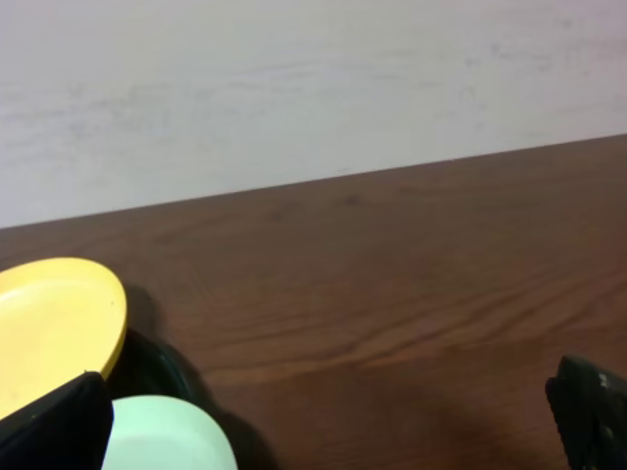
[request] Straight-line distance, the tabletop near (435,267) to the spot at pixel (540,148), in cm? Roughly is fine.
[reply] 35
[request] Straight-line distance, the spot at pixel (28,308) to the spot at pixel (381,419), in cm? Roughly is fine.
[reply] 30
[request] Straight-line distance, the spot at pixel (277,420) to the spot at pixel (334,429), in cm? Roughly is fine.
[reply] 4
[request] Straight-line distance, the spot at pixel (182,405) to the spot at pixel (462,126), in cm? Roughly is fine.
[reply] 53
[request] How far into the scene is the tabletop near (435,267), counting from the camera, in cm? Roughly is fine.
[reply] 42
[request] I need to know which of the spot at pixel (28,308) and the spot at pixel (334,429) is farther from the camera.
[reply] spot at pixel (28,308)
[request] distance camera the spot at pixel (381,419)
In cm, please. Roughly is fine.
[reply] 28
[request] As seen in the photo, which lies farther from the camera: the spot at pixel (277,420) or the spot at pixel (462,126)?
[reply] spot at pixel (462,126)
